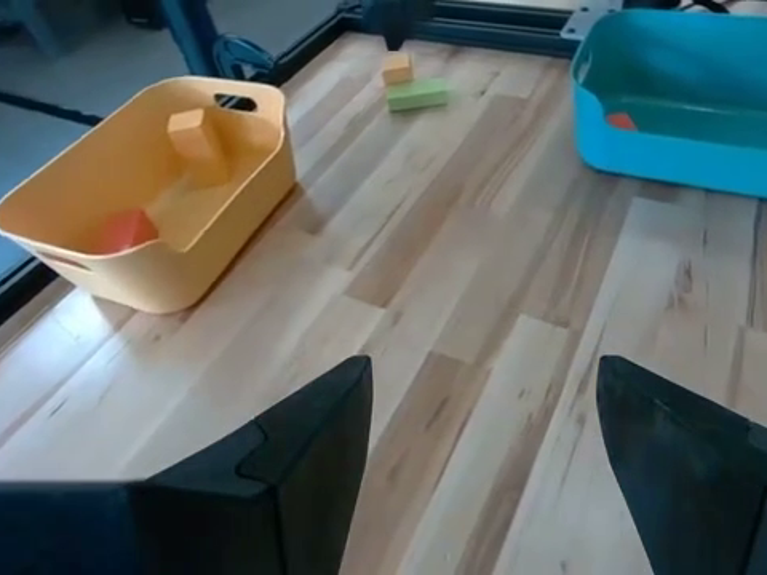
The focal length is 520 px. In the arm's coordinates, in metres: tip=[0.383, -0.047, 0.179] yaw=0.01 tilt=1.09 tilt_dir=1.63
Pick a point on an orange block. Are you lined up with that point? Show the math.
Orange block: at (128, 230)
Where the gripper would land if it went straight down: below the picture
Error right in the picture: about -0.273 m
Error up in the picture: about 0.248 m
Picture right, in the arm's axes = (cos(yaw), sin(yaw)) = (cos(0.01), sin(0.01)) = (1.000, 0.010)
Picture up, in the arm's axes = (-sin(yaw), cos(yaw)) = (-0.010, 1.000)
Move = error right * picture right + error up * picture up = -0.273 * (1.000, 0.010) + 0.248 * (-0.010, 1.000) = (-0.275, 0.245) m
Goal = tip + move = (0.383, -0.047) + (-0.275, 0.245) = (0.108, 0.198) m
Distance to move = sqrt((-0.275)^2 + 0.245^2) = 0.368 m
Lined up (within 0.02 m)? 0.368 >= 0.02, so no
